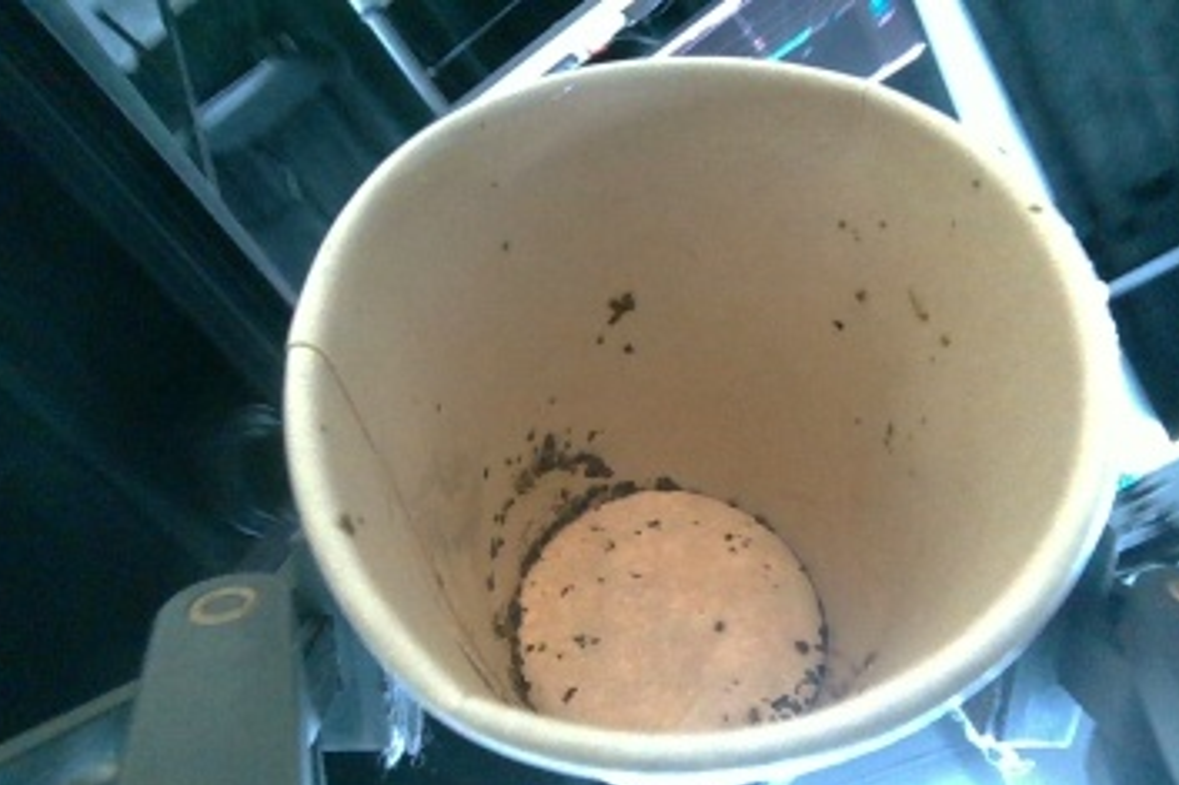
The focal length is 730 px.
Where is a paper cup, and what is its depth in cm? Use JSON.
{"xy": [696, 415], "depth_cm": 14.7}
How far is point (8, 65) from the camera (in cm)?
96.1
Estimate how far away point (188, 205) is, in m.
1.114
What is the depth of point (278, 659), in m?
0.061
